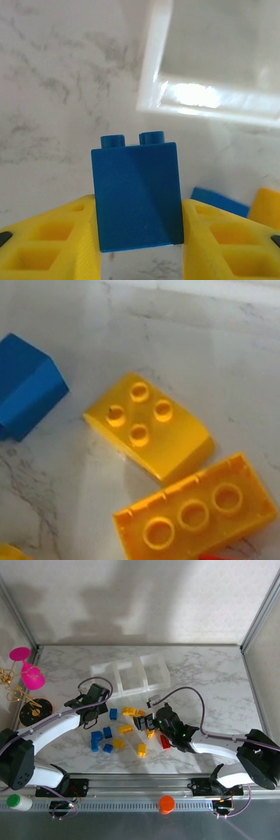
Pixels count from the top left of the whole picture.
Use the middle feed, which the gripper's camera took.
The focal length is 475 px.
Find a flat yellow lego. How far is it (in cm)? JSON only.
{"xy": [195, 518], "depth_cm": 20.0}
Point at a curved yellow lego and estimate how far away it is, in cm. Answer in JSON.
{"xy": [149, 424], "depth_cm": 22.0}
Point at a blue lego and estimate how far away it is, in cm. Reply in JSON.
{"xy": [12, 385], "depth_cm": 22.7}
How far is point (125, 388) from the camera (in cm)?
23.6
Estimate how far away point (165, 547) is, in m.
0.19
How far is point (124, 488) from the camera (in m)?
0.22
